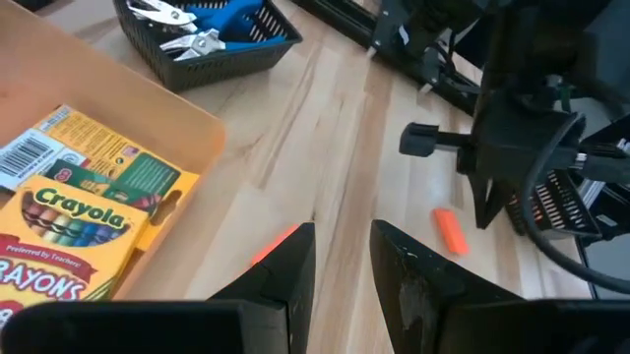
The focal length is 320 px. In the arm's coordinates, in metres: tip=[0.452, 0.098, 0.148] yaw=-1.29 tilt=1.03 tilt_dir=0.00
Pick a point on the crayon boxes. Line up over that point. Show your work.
Crayon boxes: pixel (84, 201)
Where the gripper would land: (238, 325)
Error right in the image: about -0.117 m
Error up in the image: about 0.061 m
Image right, in the arm's axes = (cos(yaw), sin(yaw)) = (cos(-1.29), sin(-1.29)) = (0.277, -0.961)
Image up, in the arm's axes = (-sin(yaw), cos(yaw)) = (0.961, 0.277)
Move = error right * image right + error up * image up = -0.117 * (0.277, -0.961) + 0.061 * (0.961, 0.277) = (0.026, 0.129) m
Target = tip + move = (0.452, 0.098) + (0.026, 0.129) = (0.478, 0.227) m
Distance to move = sqrt(0.026^2 + 0.129^2) = 0.132 m
Lined up before moving (within 0.02 m)? 0.132 >= 0.02, so no
